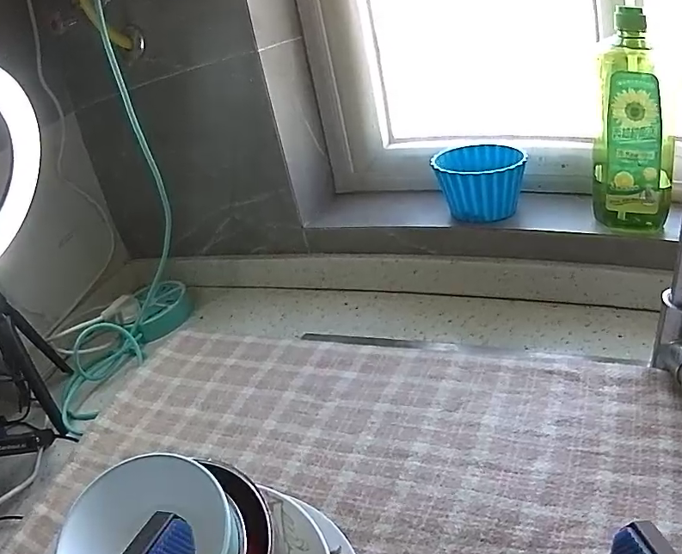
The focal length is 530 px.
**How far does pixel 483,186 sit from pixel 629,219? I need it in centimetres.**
approximately 16.7 cm

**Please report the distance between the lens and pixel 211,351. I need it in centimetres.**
approximately 59.3 cm

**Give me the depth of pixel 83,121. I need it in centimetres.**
approximately 74.6 cm

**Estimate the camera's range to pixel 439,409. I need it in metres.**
approximately 0.437 m

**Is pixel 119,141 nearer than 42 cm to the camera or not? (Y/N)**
N

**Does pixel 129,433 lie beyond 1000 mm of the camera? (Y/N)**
N

